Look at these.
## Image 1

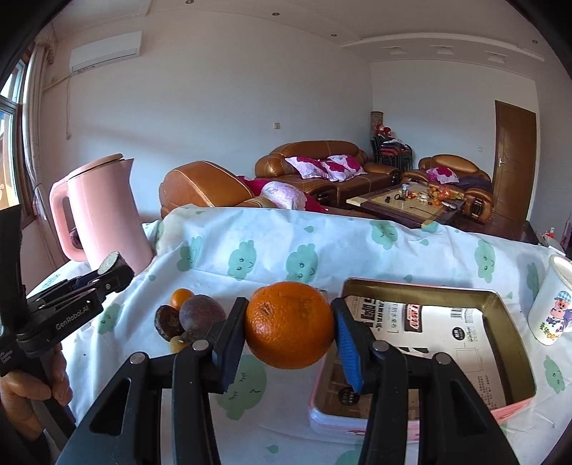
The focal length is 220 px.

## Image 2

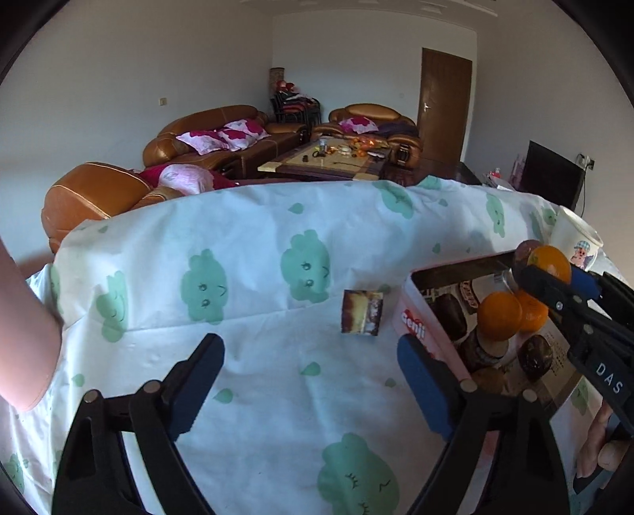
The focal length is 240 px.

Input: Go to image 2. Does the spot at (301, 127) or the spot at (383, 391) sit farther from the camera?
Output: The spot at (301, 127).
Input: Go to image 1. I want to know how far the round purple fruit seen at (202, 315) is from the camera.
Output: 19.5 centimetres.
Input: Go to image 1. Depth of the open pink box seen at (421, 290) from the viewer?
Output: 20.4 centimetres.
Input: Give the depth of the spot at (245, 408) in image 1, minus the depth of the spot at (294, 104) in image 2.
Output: -306.3 centimetres.
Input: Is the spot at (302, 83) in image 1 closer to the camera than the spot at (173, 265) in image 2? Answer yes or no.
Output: No.
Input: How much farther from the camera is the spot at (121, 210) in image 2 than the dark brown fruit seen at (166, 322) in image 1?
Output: 51.9 centimetres.
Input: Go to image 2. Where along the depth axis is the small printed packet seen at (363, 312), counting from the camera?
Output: 16.0 centimetres.
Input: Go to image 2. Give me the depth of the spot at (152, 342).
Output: 16.5 centimetres.
